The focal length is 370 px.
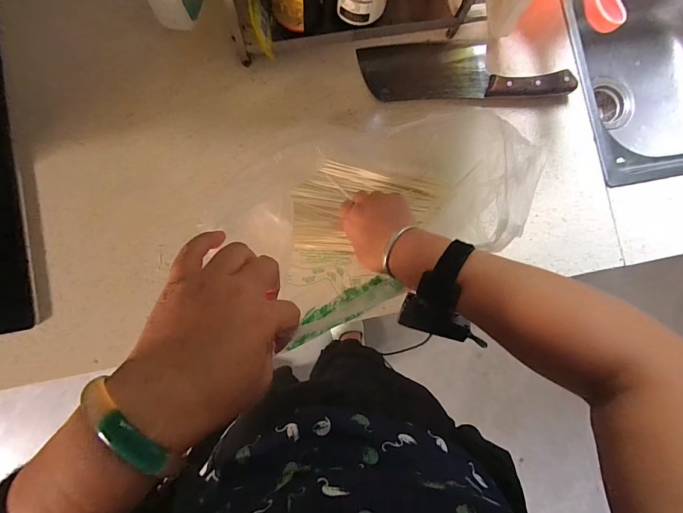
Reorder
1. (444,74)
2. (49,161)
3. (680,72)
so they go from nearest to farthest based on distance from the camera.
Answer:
1. (49,161)
2. (444,74)
3. (680,72)

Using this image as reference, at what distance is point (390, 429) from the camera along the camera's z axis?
34.3 cm

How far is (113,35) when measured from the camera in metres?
0.48

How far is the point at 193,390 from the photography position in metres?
0.19

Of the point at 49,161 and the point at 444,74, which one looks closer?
the point at 49,161

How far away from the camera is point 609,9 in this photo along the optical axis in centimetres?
41.9

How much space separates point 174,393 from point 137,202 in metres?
0.36

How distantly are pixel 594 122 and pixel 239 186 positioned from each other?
1.677 feet

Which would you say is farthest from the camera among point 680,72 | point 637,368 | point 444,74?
point 680,72

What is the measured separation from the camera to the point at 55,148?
0.46 m

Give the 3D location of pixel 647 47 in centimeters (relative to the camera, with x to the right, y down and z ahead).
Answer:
(61.0, -41.6, 74.0)

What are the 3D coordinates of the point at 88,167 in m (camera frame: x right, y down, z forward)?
(-0.315, -0.111, 0.462)

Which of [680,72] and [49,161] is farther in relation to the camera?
[680,72]

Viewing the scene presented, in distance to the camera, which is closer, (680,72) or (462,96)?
(462,96)

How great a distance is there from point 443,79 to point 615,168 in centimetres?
28.3

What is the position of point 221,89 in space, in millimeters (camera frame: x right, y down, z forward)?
(-158, -219, 487)

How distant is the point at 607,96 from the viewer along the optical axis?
30.15 inches

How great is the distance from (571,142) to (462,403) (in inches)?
38.58

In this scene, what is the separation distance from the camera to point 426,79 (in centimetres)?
51.5

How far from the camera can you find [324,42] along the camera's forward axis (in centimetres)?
50.6

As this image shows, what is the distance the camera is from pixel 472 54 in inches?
20.42

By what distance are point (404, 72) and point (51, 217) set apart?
49.4 centimetres

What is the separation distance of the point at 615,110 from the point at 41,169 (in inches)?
39.32
